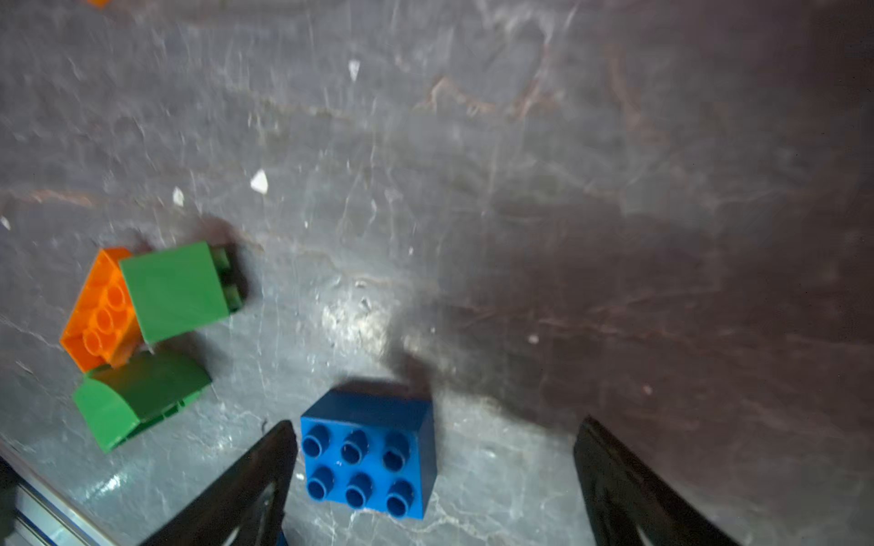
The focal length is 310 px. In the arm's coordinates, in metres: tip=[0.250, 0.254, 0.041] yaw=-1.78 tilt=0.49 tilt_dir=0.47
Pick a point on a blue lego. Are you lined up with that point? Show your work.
Blue lego: pixel (368, 453)
Where the gripper would land: (450, 396)
Gap right in the image ≈ -0.025 m
Gap up in the image ≈ -0.014 m
Image right, in the arm's axes = (cos(yaw), sin(yaw)) = (cos(-1.78), sin(-1.78)) = (-0.208, -0.978)
Image up, in the arm's axes = (-sin(yaw), cos(yaw)) = (0.978, -0.208)
Move = gap right × image right + gap up × image up = -0.025 × (-0.208, -0.978) + (-0.014) × (0.978, -0.208) = (-0.008, 0.027) m
Goal = tip + move = (0.250, 0.254) + (-0.008, 0.027) = (0.242, 0.281) m
Distance to move = √((-0.008)² + 0.027²) = 0.028 m
Lined up (within 0.02 m)? 0.028 ≥ 0.02, so no
